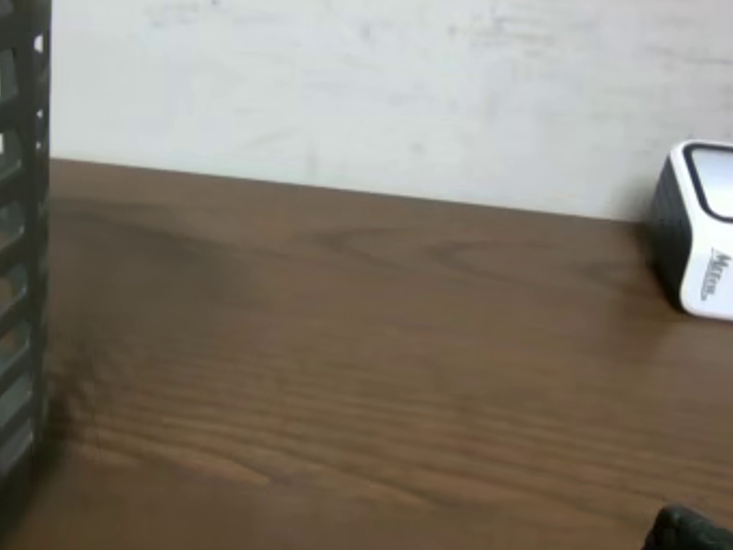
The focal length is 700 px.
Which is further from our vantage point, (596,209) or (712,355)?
(596,209)

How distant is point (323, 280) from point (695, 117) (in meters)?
0.339

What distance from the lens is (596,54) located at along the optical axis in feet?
1.859

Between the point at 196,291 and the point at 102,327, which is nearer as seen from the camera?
the point at 102,327

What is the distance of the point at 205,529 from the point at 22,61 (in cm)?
19.7

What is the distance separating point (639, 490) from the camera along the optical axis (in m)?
0.344

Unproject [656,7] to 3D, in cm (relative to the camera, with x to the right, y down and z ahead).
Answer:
(21.6, -20.1, 54.9)

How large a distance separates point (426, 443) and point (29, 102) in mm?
243

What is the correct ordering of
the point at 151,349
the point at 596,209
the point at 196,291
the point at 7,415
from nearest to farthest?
1. the point at 7,415
2. the point at 151,349
3. the point at 196,291
4. the point at 596,209

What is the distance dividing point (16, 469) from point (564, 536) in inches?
9.20

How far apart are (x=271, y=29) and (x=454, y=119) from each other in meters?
0.167

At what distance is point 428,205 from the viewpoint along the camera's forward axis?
0.616 m

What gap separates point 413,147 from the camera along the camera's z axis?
60.6cm

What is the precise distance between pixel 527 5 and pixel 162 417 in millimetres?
413

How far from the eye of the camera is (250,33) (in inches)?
22.22

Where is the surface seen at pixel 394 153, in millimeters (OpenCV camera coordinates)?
(22, -104, 610)

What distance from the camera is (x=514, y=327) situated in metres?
0.458

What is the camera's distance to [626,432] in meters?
0.381

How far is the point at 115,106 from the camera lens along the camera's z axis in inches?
23.42

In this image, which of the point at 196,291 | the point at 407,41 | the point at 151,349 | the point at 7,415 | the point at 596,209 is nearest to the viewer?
the point at 7,415

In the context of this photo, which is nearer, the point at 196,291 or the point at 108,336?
the point at 108,336

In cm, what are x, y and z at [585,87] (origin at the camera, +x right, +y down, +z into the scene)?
(17.3, -15.0, 58.0)

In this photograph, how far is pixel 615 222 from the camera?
2.056 feet
